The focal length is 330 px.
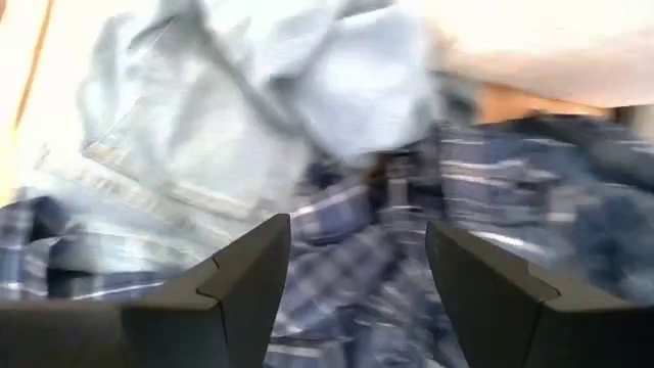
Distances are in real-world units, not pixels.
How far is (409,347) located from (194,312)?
225mm

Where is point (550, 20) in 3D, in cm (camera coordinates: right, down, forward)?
(15.5, -11.4, 22.7)

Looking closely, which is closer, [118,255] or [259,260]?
[259,260]

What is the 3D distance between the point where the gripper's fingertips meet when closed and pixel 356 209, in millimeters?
137

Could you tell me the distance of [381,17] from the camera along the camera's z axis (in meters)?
0.20

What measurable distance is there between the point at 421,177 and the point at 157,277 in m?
0.20

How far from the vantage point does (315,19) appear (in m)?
0.20

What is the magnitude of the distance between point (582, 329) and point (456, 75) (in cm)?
33.0

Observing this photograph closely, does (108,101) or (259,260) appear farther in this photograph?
(108,101)

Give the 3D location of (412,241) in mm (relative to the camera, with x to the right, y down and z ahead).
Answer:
(64, 42, 247)

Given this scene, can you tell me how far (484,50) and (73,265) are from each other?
1.168 feet

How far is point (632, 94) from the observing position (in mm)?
321

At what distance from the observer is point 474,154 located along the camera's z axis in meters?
0.25

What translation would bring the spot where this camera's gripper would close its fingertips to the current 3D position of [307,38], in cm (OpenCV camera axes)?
(-2.2, -10.6, 8.8)

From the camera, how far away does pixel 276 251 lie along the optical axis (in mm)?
90

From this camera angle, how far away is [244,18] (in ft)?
0.70

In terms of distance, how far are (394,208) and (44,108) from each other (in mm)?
293

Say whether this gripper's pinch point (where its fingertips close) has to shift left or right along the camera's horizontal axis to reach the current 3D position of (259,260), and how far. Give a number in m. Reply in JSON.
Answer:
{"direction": "left", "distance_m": 0.026}

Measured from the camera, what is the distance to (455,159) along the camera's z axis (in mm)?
244

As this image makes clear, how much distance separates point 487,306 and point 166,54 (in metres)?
0.27

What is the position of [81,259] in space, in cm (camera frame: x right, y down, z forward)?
(-16.6, 5.0, 22.2)

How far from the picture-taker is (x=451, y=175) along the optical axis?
0.797 ft

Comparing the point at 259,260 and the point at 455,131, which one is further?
the point at 455,131

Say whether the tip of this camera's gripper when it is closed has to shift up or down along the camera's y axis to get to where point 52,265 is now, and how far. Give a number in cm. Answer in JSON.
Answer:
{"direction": "down", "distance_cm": 3.5}

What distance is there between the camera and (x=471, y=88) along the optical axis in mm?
340
